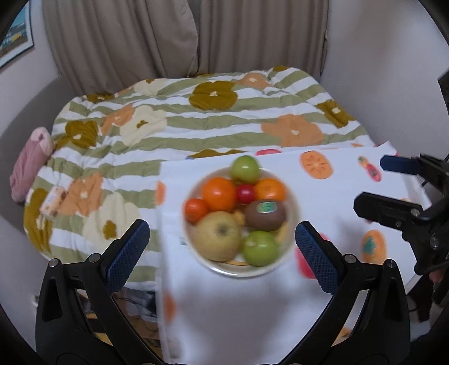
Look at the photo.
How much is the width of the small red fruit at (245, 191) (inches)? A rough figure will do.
1 inch
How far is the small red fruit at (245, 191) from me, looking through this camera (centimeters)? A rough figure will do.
26 centimeters
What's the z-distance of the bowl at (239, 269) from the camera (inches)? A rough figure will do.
9 inches
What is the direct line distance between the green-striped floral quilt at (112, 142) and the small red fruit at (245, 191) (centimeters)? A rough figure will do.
73 centimeters
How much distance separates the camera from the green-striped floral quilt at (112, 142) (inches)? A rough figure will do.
27 inches
